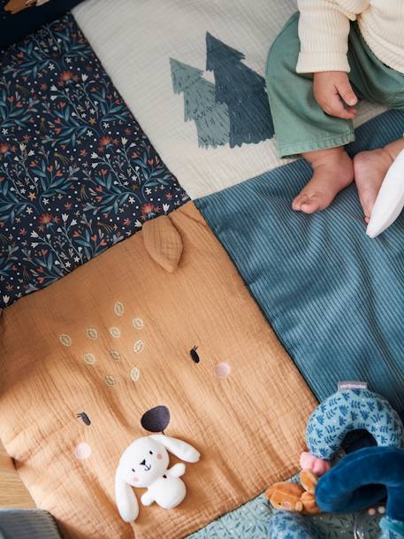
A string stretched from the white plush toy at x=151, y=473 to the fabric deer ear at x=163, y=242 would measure 1.2 ft.
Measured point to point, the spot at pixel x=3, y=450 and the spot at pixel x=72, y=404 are 0.4 ft apart.
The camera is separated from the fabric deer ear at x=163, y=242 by 4.9 ft.
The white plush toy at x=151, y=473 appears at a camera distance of 4.5 ft.
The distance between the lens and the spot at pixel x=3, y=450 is 4.6 ft.
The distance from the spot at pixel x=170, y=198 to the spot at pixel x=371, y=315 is 1.2 ft.
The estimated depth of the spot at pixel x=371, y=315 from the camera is 4.7 ft.
